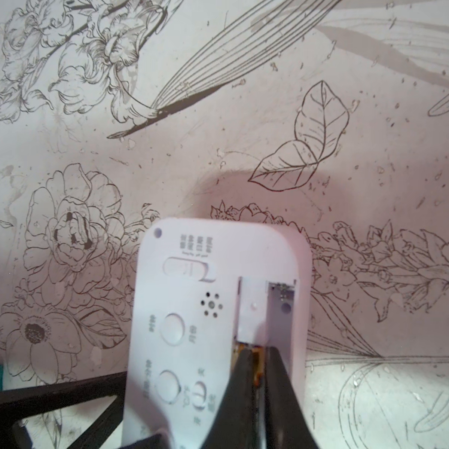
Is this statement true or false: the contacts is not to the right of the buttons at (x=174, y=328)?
false
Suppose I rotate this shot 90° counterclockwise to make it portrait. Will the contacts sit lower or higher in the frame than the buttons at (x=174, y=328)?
higher
